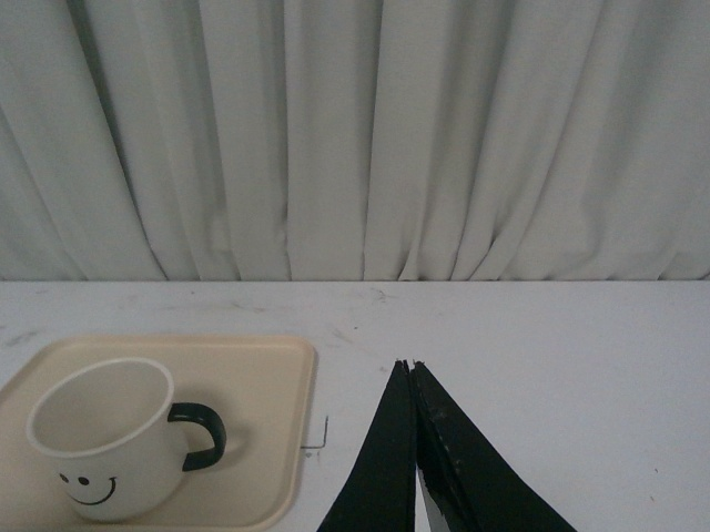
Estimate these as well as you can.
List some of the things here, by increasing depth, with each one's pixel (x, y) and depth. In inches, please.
1. white smiley mug: [107, 432], 13.6 in
2. beige tray: [260, 387], 17.7 in
3. white curtain: [247, 140], 18.4 in

